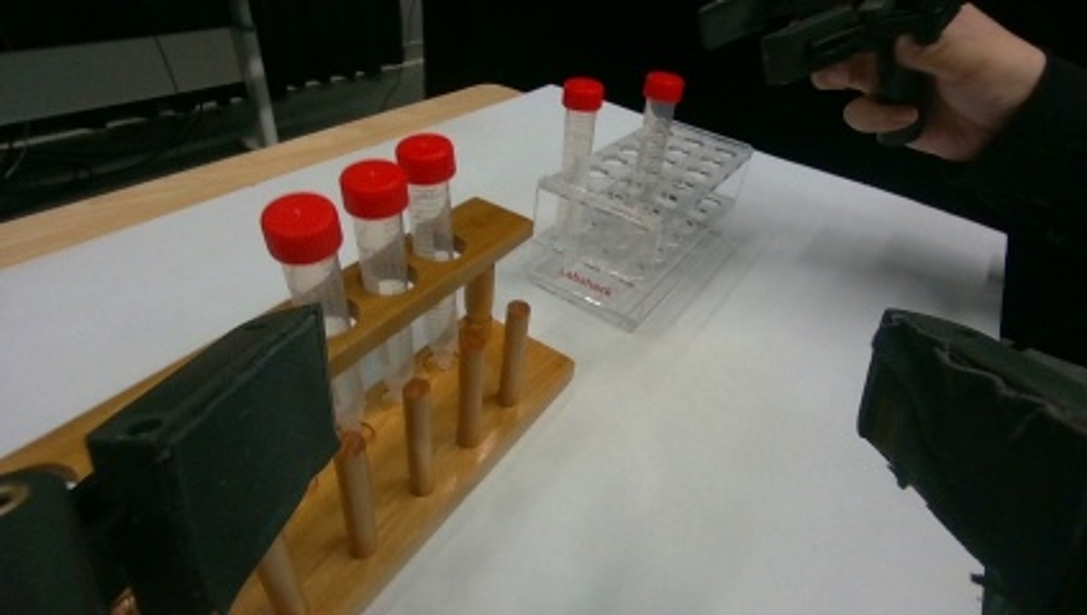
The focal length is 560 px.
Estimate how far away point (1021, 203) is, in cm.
33.9
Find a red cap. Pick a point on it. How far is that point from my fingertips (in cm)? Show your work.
Where the fingertips would meet: at (591, 345), depth ≈ 11.4 cm
Red cap: at (301, 221), depth ≈ 15.3 cm
Forward = object depth - fingertip depth = 15.3 - 11.4 = 3.9 cm
Right of the fingertips ≈ -7.7 cm
Down from the fingertips ≈ -3.1 cm
Total distance = √(forward² + right² + down²) = √(3.9² + (-7.7)² + (-3.1)²) = 9.2 cm
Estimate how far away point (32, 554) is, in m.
0.044
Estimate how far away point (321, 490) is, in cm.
21.7
